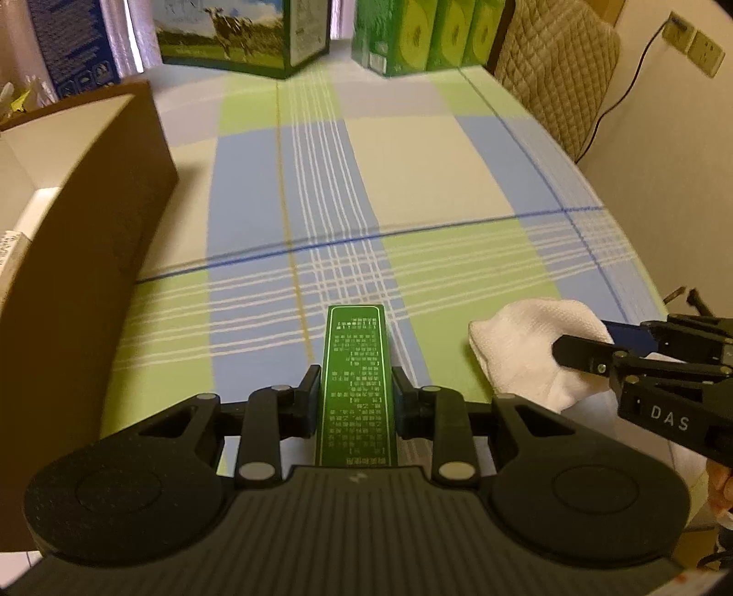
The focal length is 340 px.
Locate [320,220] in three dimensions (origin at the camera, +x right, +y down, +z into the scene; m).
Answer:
(-0.033, -0.060, 0.288)

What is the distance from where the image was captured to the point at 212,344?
227 mm

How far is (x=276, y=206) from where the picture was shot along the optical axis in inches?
11.46

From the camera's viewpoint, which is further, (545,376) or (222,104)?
(222,104)

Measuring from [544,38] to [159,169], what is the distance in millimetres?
735

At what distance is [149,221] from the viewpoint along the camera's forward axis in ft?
0.83

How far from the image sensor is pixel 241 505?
49 millimetres

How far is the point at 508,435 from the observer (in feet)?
0.24

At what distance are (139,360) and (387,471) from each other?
8.94 inches

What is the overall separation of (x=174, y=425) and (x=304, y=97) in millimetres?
412

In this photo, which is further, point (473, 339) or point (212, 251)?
point (212, 251)

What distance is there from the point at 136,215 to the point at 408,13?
40.9cm

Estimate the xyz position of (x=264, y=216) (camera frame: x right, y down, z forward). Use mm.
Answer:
(-81, -65, 285)

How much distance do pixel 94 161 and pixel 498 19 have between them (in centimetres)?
61.7

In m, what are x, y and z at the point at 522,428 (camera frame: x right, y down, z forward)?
(0.041, 0.034, 0.073)

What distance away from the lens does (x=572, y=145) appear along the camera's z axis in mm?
754

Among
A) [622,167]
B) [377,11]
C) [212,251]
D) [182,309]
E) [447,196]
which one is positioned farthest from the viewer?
[622,167]

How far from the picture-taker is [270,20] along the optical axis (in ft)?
1.06

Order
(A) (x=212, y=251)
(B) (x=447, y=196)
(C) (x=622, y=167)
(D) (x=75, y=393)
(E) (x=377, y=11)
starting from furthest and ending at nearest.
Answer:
(C) (x=622, y=167), (E) (x=377, y=11), (B) (x=447, y=196), (A) (x=212, y=251), (D) (x=75, y=393)

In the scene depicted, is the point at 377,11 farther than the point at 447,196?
Yes

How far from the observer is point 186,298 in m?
0.24

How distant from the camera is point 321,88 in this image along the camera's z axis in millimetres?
396

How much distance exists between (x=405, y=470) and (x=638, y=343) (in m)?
0.18
